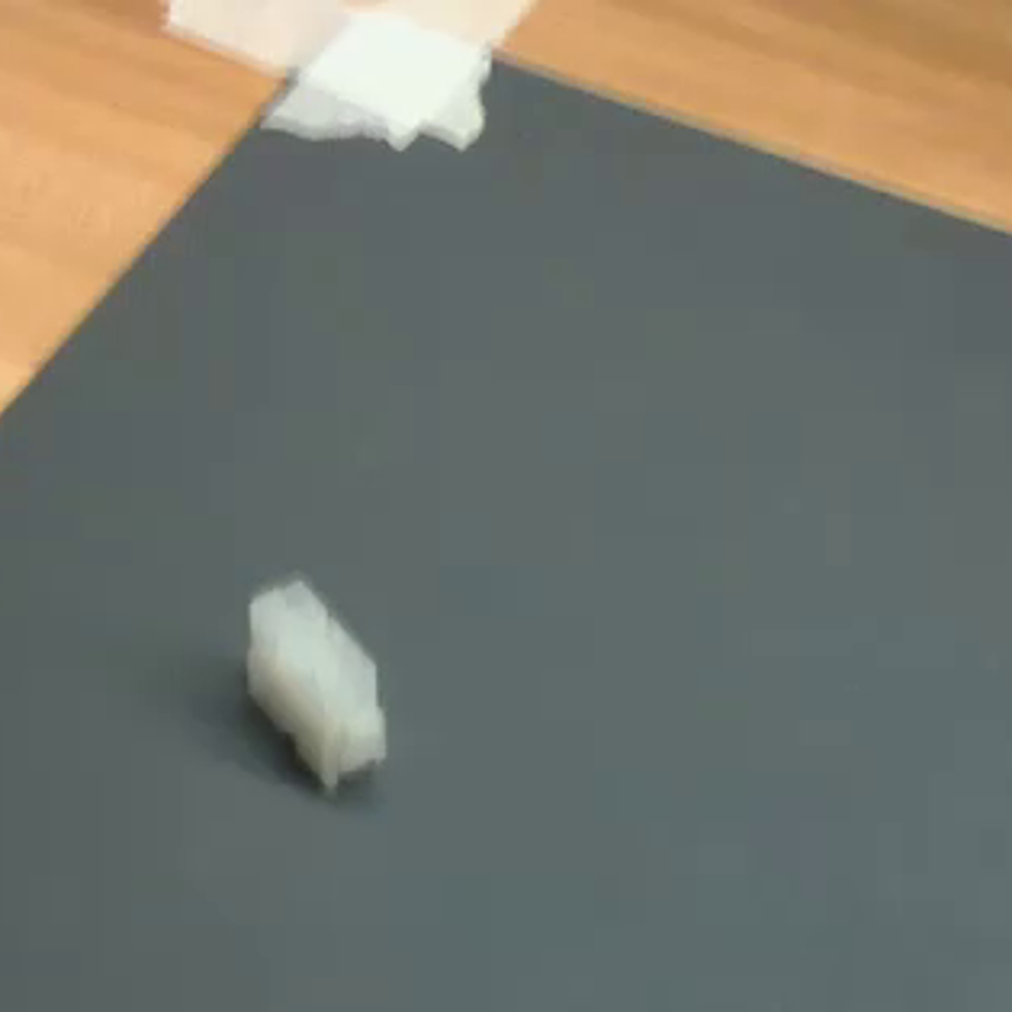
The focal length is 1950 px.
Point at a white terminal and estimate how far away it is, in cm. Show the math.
Location: (306, 666)
Opposite edges: (253, 603), (376, 759)
Size in the image = sqrt((376 - 253)**2 + (759 - 603)**2) = 199 px
True size ~ 3.3 cm
Depth = focal length * true size / size in the image = 1950 * 3.3 / 199 = 32.3 cm
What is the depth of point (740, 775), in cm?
33.6
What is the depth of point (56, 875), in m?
0.308
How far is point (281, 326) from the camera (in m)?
0.387
